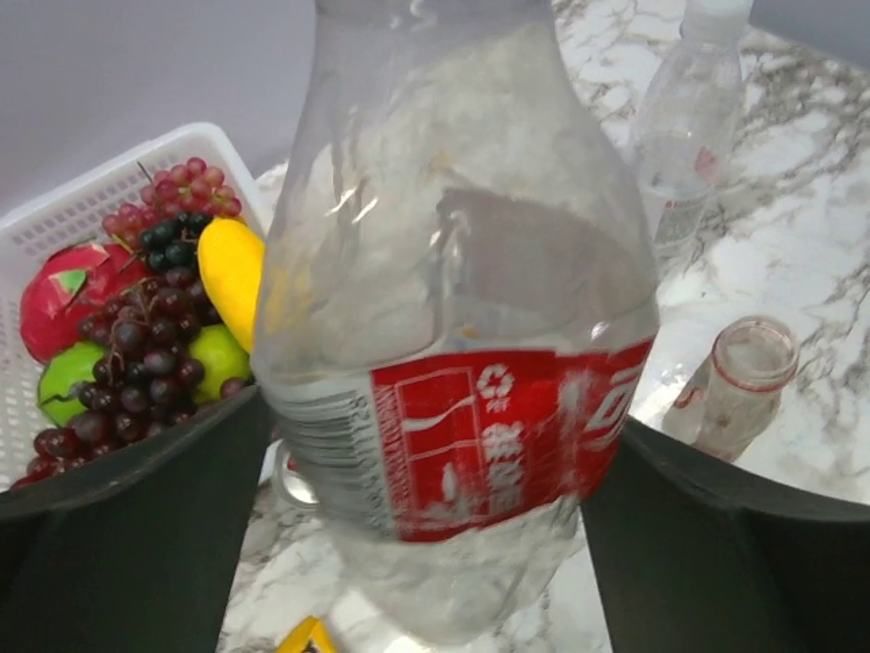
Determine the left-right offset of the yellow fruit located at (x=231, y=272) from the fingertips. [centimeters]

left: 14.6

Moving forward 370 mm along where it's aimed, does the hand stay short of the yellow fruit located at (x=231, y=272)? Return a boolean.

False

